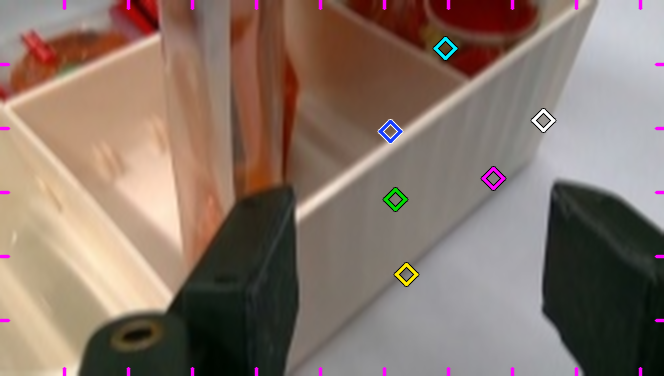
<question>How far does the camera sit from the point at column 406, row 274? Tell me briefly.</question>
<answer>It's about 22.9 cm away.</answer>
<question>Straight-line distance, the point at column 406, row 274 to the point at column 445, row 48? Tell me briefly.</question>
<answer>Around 8.9 cm, point to point.</answer>
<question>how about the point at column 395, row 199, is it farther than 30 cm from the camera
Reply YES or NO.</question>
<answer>NO</answer>
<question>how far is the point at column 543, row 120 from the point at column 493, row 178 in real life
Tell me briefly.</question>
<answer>It's about 3.4 cm.</answer>
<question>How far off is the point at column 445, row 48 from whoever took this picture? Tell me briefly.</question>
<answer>It's 21.5 cm away.</answer>
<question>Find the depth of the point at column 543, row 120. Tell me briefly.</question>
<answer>23.9 cm, roughly.</answer>
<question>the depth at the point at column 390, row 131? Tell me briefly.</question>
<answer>I'd say 25.9 cm.</answer>
